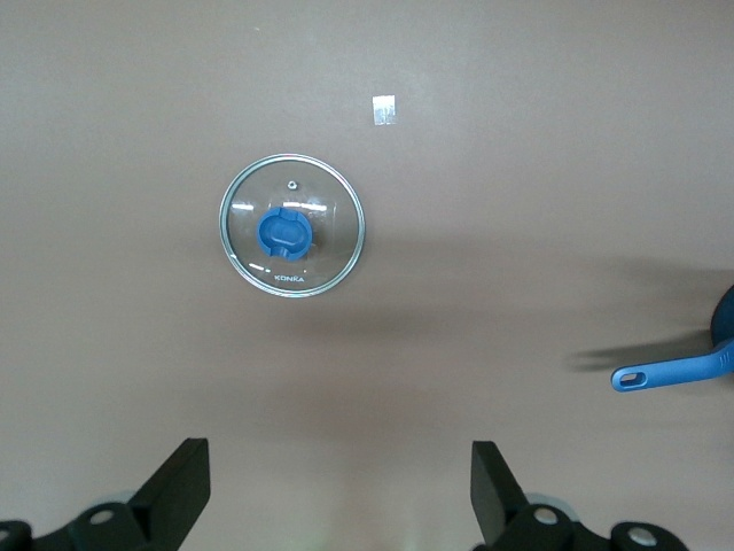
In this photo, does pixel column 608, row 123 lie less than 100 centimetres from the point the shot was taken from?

yes

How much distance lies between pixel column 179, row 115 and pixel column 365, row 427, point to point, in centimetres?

45.3 centimetres

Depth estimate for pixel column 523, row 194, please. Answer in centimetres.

52.6 centimetres

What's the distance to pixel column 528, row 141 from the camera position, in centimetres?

51.0 centimetres

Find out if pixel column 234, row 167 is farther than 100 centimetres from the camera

no

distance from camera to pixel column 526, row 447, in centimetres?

61.5 centimetres

